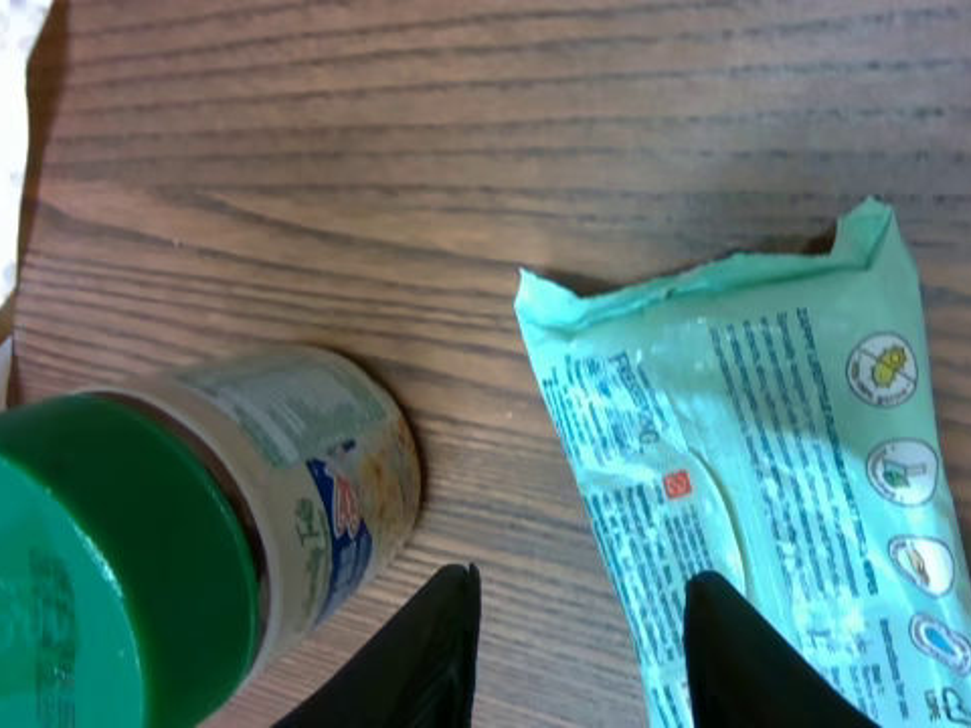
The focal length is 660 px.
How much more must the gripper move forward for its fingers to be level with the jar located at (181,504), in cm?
1.4 cm.
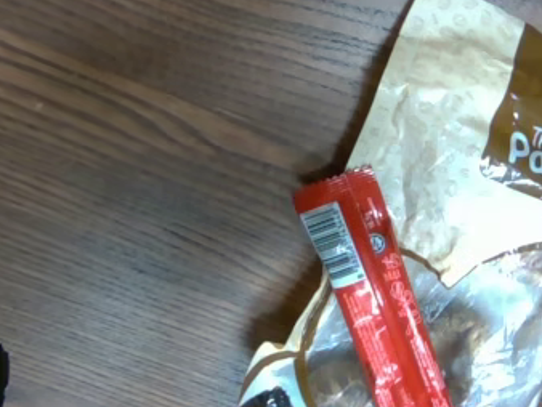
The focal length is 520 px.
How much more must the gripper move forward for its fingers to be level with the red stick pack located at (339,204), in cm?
10.6 cm.
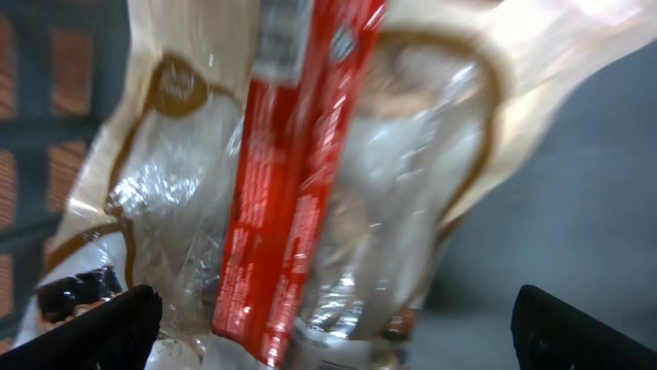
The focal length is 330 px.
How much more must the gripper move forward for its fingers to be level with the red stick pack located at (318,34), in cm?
2.1 cm.
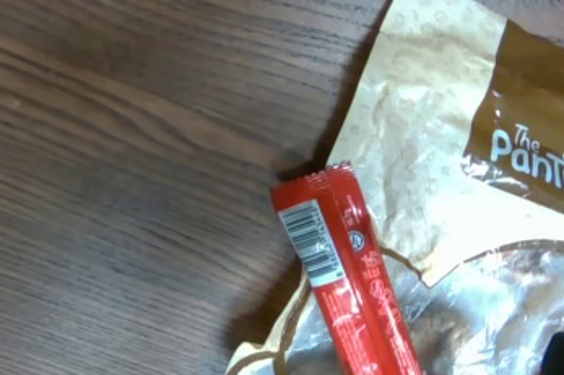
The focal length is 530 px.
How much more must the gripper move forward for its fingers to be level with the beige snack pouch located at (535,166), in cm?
10.4 cm.
